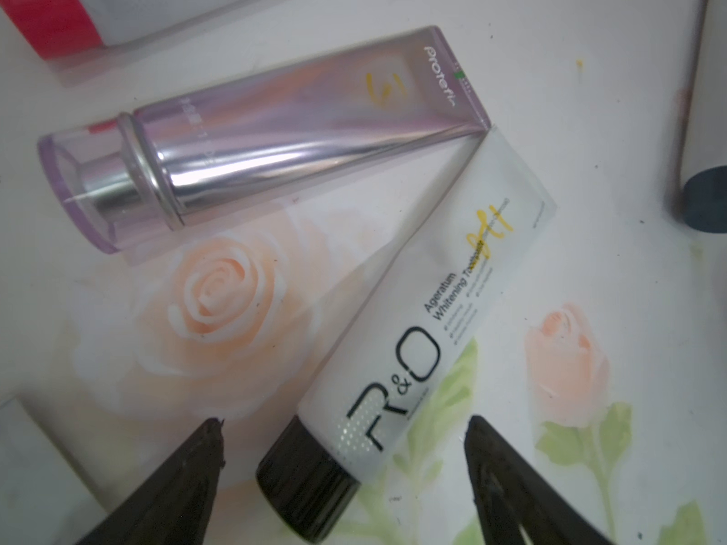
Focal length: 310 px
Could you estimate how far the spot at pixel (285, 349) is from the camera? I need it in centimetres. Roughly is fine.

11 centimetres.

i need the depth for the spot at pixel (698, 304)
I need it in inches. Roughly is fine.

Maybe 6 inches.

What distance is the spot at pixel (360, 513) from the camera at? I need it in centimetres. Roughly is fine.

Looks like 11 centimetres.

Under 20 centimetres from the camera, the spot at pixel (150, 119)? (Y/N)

Y

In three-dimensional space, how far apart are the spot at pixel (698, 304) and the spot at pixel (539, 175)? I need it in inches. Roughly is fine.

It comes to 4 inches.

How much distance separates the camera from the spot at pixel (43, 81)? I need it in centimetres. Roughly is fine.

About 10 centimetres.

